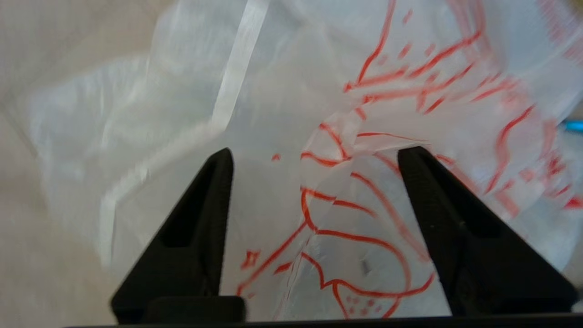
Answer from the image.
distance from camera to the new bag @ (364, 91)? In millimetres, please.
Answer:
I'd estimate 436 millimetres.
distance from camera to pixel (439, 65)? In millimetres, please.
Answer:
I'd estimate 443 millimetres.
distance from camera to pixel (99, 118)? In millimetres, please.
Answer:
I'd estimate 499 millimetres.
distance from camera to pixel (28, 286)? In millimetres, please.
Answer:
I'd estimate 478 millimetres.
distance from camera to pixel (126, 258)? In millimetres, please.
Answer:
I'd estimate 474 millimetres.
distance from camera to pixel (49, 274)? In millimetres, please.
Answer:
I'd estimate 478 millimetres.
